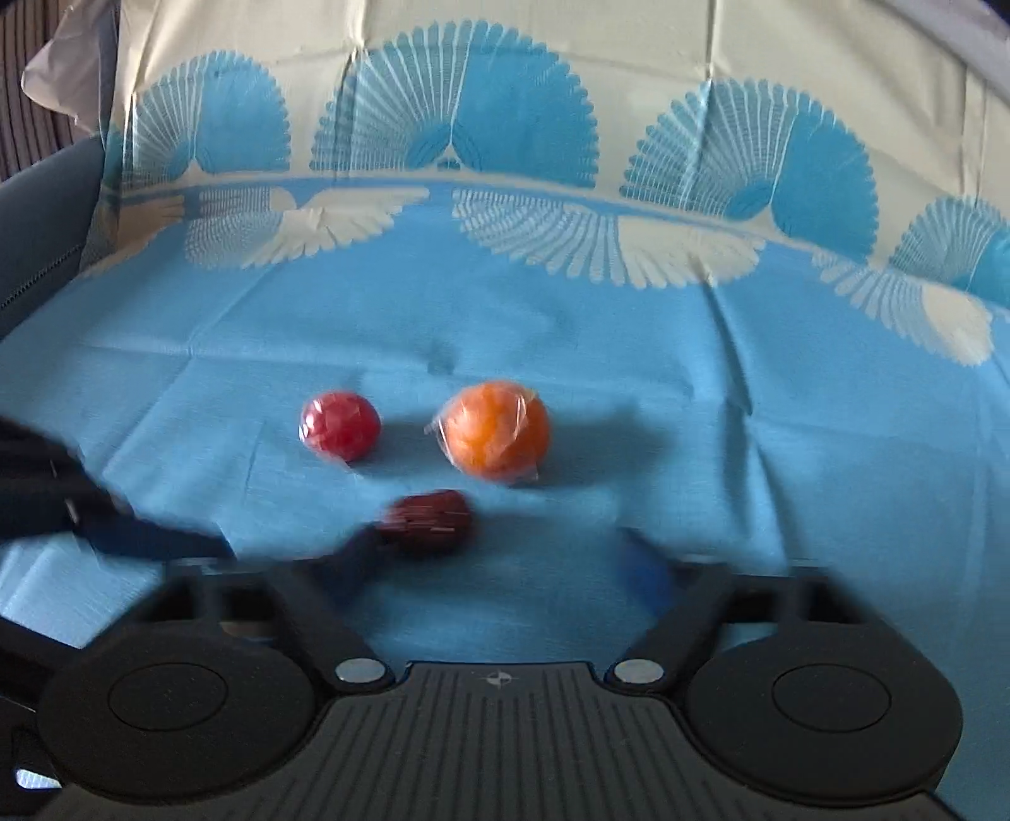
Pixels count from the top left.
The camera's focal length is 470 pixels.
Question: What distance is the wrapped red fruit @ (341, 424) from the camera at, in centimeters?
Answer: 17.8

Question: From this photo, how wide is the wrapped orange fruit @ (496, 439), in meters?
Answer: 0.041

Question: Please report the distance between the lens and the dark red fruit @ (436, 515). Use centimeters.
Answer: 15.6

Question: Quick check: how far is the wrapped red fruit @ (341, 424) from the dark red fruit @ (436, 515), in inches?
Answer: 2.2

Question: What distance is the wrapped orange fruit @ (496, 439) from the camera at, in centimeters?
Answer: 16.3

